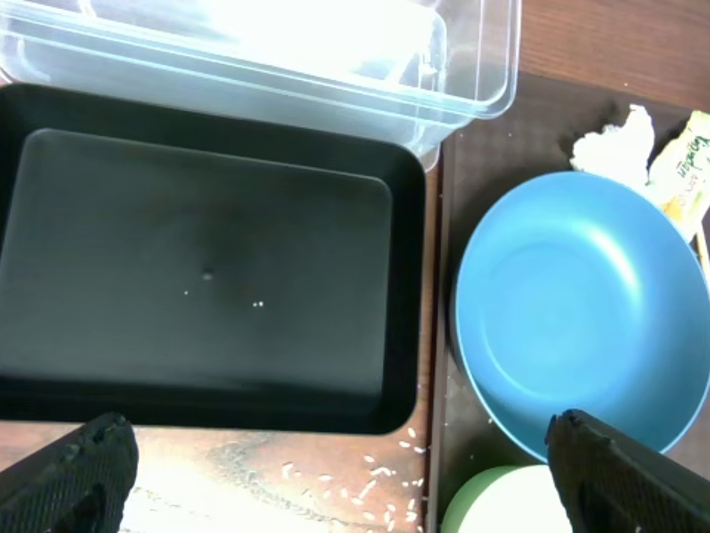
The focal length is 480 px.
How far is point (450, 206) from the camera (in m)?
0.361
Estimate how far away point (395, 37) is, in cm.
37.5
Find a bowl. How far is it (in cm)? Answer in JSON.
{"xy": [583, 311], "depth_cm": 36.9}
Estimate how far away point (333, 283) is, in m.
0.332
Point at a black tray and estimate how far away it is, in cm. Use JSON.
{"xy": [179, 282], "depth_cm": 31.0}
